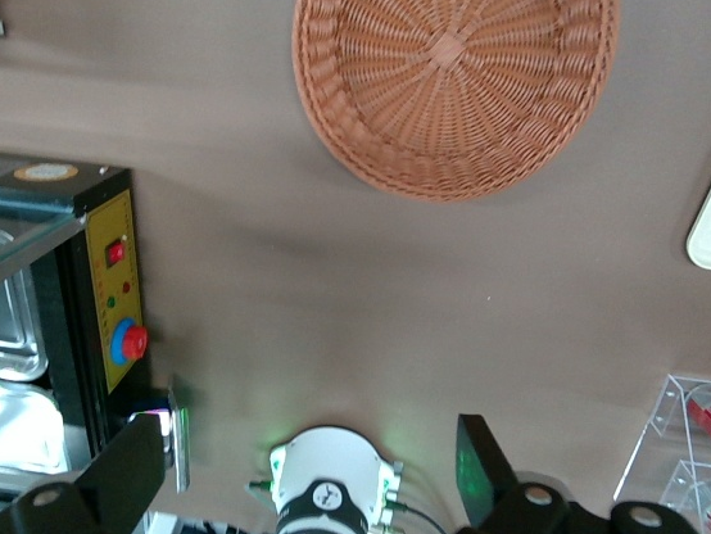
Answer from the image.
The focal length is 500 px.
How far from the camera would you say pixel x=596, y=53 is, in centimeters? Looks like 45.1 cm.
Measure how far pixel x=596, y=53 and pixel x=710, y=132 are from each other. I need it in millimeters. roughly 174 mm
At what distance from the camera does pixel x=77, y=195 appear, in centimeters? It's 48.0 cm away.
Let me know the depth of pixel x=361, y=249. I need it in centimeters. Pixel x=361, y=249 sits about 60.6 cm away.
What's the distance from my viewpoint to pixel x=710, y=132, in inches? The depth is 20.4 in.
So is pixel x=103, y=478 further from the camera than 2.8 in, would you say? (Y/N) Y.
